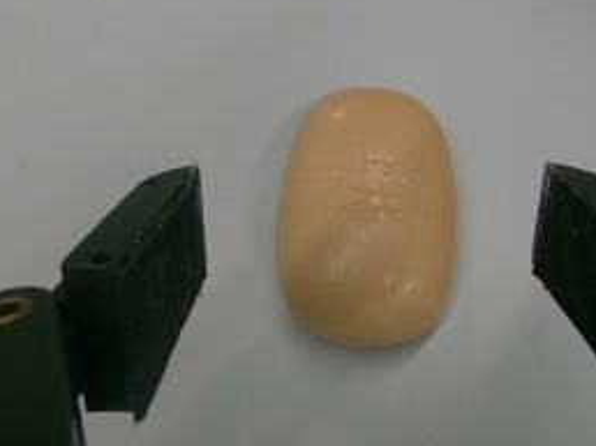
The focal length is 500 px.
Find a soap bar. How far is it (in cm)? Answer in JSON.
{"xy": [368, 186], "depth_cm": 15.9}
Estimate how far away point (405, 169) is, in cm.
16.2
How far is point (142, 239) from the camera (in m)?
0.073
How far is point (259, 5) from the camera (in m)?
0.230
